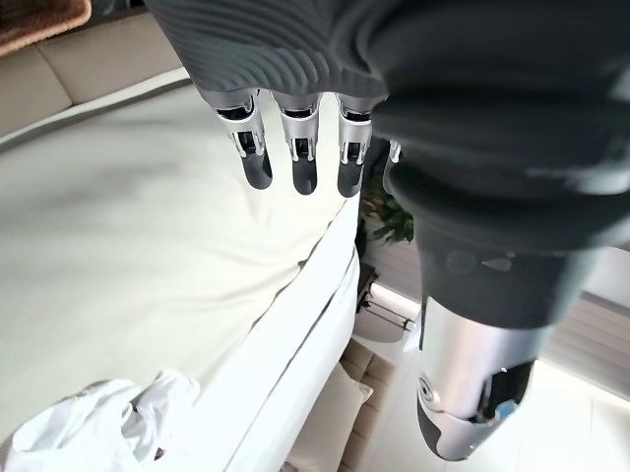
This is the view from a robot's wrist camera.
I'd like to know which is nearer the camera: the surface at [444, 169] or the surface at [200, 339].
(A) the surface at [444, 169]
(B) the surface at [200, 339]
(A) the surface at [444, 169]
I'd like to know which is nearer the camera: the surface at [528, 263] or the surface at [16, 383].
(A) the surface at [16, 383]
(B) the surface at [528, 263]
(B) the surface at [528, 263]
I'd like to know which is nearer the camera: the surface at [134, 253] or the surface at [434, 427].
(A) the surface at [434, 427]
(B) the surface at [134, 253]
(A) the surface at [434, 427]
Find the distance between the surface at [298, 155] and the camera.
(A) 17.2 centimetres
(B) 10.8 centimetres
(A) 17.2 centimetres
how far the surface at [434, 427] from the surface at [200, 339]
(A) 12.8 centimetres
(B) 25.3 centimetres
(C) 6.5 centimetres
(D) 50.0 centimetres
(D) 50.0 centimetres
